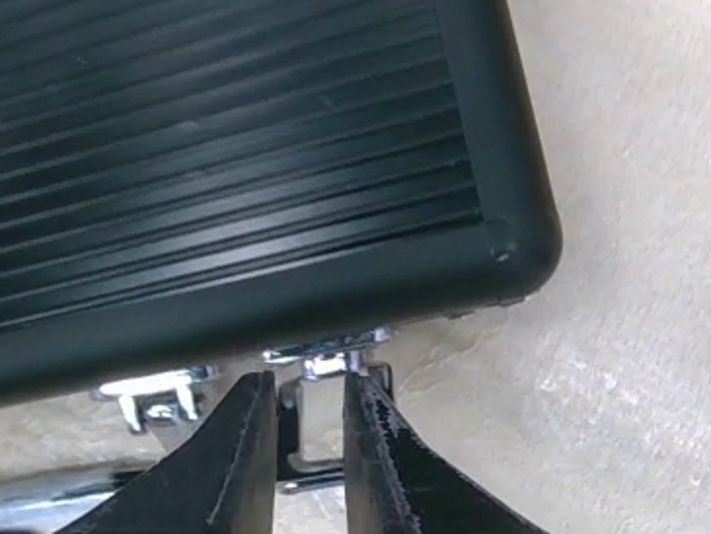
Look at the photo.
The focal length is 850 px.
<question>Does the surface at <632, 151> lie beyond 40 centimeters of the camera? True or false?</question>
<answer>False.</answer>
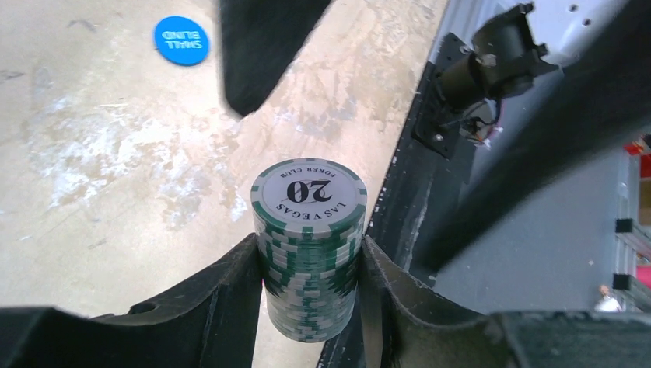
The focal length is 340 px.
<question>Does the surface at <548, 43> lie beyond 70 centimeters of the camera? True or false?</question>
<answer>False.</answer>
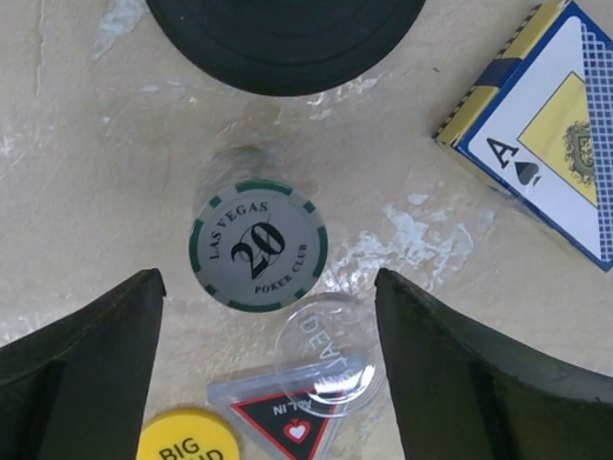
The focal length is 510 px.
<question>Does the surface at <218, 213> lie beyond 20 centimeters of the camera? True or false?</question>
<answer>False.</answer>
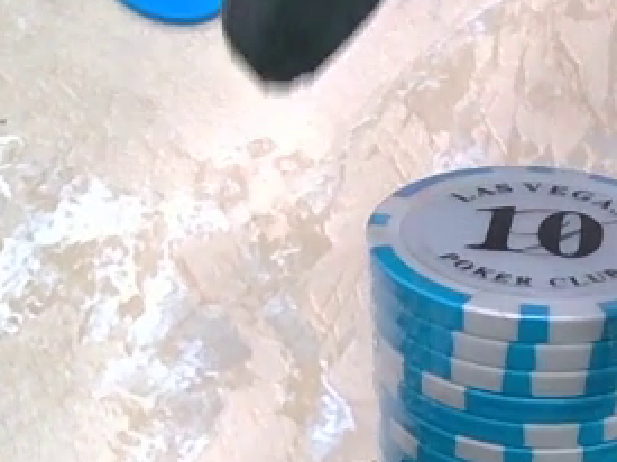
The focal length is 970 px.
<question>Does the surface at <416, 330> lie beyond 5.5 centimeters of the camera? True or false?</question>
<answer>True.</answer>
